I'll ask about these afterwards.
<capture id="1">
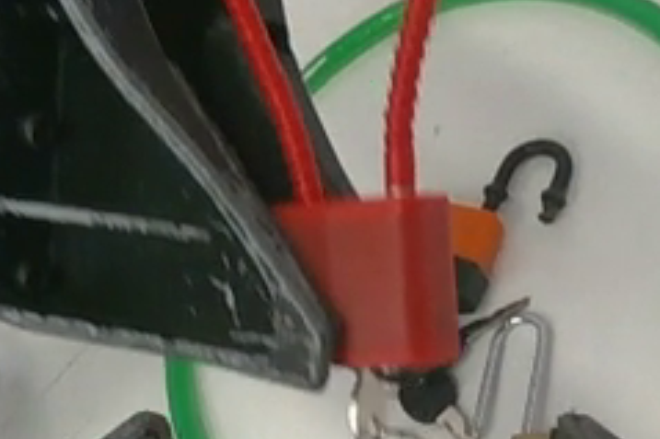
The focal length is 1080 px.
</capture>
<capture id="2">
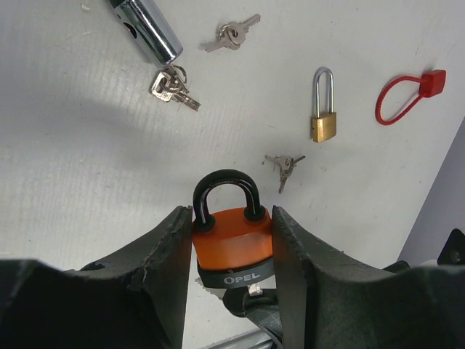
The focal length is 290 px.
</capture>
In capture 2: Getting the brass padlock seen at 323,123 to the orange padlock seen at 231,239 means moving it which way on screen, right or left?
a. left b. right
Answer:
a
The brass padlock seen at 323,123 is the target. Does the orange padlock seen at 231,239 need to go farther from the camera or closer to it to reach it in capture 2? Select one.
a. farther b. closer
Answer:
a
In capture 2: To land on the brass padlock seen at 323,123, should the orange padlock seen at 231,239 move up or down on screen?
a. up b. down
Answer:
a
